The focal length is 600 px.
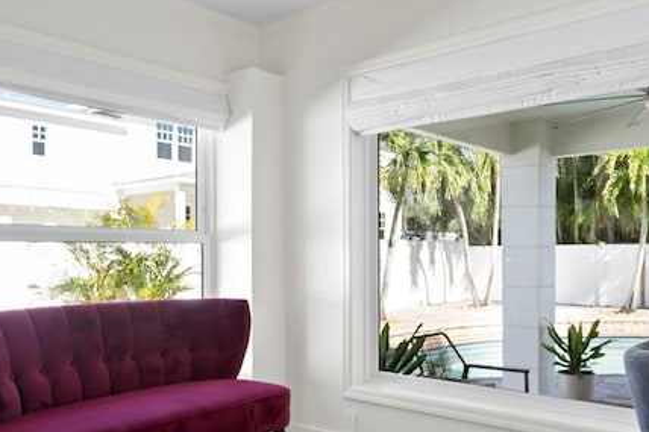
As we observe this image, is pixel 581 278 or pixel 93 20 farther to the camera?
pixel 93 20

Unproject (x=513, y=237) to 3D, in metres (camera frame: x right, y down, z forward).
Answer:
(0.93, 0.10, 2.89)

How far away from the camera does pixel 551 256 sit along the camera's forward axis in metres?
2.73

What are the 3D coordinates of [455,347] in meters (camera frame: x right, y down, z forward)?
(0.69, 0.70, 3.10)

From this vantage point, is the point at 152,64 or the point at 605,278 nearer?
the point at 605,278

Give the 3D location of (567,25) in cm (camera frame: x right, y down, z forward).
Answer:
(101, -80, 246)

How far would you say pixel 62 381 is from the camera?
8.79 ft

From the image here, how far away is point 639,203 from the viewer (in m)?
2.48

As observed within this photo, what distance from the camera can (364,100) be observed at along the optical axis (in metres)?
3.20

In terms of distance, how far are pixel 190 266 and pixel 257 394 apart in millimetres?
1028

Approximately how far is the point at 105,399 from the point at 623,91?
2585 millimetres

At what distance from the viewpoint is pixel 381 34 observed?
10.4ft

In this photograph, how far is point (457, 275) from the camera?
123 inches

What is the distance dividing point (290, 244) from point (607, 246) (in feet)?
5.80

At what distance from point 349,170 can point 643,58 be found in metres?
1.56

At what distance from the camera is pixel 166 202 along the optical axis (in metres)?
3.47

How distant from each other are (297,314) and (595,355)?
166cm

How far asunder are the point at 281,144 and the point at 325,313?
1.03 meters

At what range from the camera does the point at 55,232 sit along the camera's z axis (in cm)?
298

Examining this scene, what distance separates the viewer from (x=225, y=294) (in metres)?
3.56
